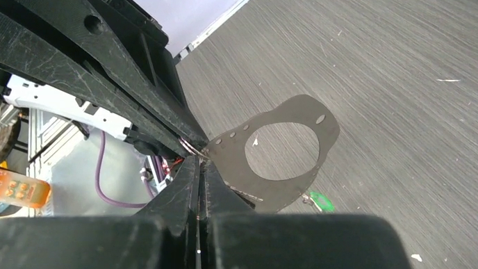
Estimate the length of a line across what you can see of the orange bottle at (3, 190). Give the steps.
True span ≈ 7.6 cm
Edges: (1, 201), (8, 171)
Apparent span = sqrt((8 - 1)^2 + (201 - 171)^2) = 31 px
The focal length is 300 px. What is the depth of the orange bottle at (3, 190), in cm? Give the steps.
Distance = focal length * true span / apparent span = 300 * 7.6 / 31 = 73.5 cm
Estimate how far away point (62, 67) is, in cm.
14.4
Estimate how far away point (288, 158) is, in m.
0.497
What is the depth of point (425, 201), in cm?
37.4
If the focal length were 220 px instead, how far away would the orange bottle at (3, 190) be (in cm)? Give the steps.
Distance = focal length * true span / apparent span = 220 * 7.6 / 31 = 53.9 cm
